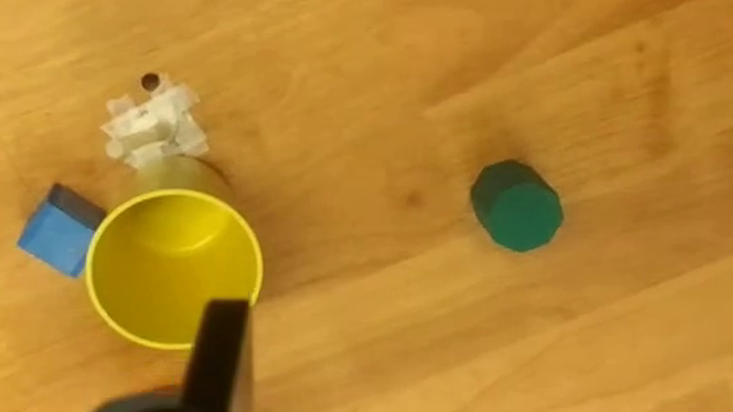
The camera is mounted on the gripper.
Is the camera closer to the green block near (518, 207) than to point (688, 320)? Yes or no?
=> yes
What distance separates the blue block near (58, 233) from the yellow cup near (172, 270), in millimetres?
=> roughly 60 mm
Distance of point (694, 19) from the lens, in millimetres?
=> roughly 512 mm
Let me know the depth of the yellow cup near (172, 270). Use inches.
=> roughly 19.4 in
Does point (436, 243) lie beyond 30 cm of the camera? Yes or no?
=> yes
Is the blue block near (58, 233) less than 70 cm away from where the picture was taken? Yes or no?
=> yes
